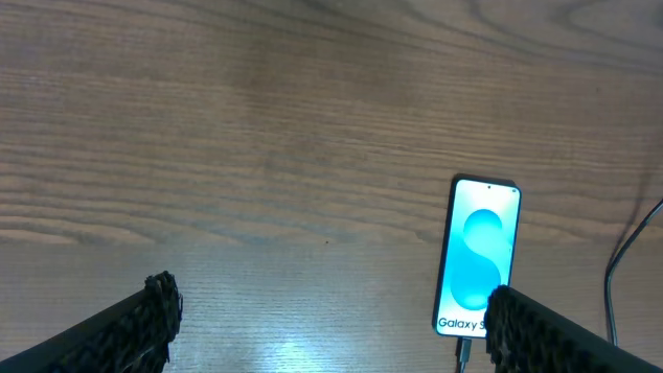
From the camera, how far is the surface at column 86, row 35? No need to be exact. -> Approximately 11 inches.
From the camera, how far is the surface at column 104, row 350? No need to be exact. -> Approximately 3 inches.
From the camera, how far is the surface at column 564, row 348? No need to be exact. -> Approximately 3 inches.
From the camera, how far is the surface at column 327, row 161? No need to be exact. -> Approximately 13 inches.
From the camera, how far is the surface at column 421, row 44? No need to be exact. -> Approximately 13 inches.
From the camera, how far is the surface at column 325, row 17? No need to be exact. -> Approximately 13 inches.
